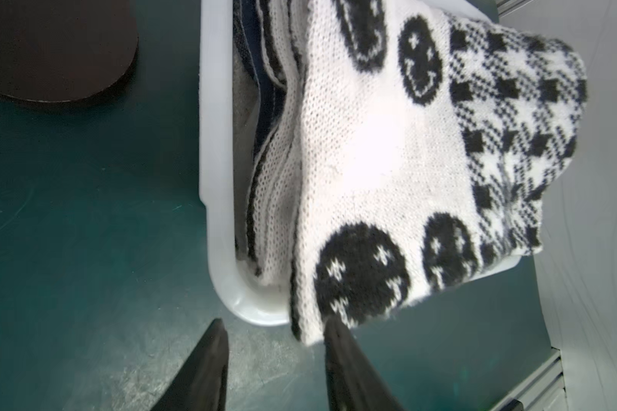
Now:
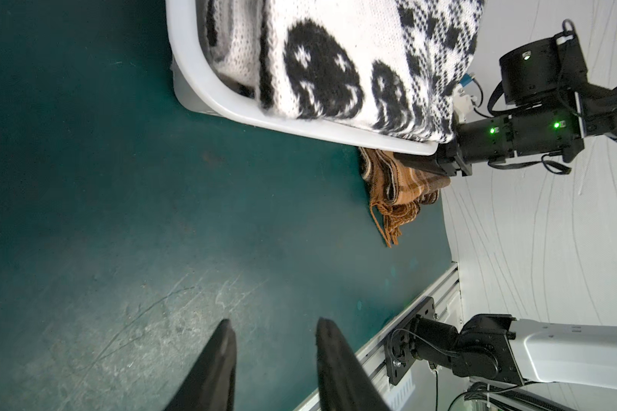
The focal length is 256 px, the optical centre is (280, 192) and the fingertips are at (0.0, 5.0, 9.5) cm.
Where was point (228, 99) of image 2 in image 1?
[264, 309]
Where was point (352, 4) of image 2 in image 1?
[402, 152]
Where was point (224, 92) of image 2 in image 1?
[260, 306]
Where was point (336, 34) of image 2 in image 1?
[379, 217]
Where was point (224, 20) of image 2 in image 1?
[261, 230]
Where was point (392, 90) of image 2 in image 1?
[452, 245]
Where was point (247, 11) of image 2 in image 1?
[281, 224]
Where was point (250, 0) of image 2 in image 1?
[285, 210]
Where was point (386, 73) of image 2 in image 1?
[443, 228]
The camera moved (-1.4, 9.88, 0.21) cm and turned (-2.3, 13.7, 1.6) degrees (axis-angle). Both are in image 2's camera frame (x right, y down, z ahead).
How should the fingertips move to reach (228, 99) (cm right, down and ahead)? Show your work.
In image 1: (264, 309)
Lens distortion: small
Corrected for the turn = (264, 309) rotated by (2.3, -13.7, -1.6) degrees = (205, 303)
Disparity in y = 303 − 99 = 204 px
Pixels from centre = 303 − 192 = 111 px
Depth = (focal length × move down − pixels from centre × move ahead) / disparity = (256 × 9.88 − 111 × 0.21) / 204 = (2529.28 − 23.31) / 204 = 2505.97 / 204 = 12.3 cm
Right of the camera ≈ -2.5 cm
Down from the camera ≈ -4.2 cm
From the fingertips = (right, down, depth) − fingertips = (-2.5, -4.2, 12.3) − (0.0, 5.0, 9.5) = (-2.5, -9.2, 2.8) cm
If I closed now, would that point be between the fingertips? no
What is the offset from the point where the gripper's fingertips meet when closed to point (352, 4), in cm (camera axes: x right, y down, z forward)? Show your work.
In image 1: (402, 152)
Lens distortion: small
Corrected for the turn = (402, 152) rotated by (2.3, -13.7, -1.6) degrees = (333, 143)
Disparity in y = 143 − 4 = 139 px
Pixels from centre = 143 − 192 = -49 px
Depth = (focal length × move down − pixels from centre × move ahead) / disparity = (256 × 9.88 − (-49) × 0.21) / 139 = (2529.28 − (-10.29)) / 139 = 2539.57 / 139 = 18.3 cm
Right of the camera ≈ 5.2 cm
Down from the camera ≈ -12.6 cm
From the fingertips = (right, down, depth) − fingertips = (5.2, -12.6, 18.3) − (0.0, 5.0, 9.5) = (5.2, -17.6, 8.8) cm
If I closed now, would that point be between the fingertips? no
